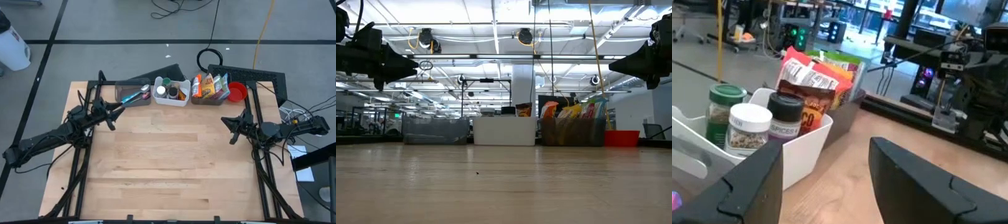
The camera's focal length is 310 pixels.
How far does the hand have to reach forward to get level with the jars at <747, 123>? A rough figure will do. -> 18 centimetres
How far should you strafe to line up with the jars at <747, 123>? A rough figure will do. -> left by 6 centimetres
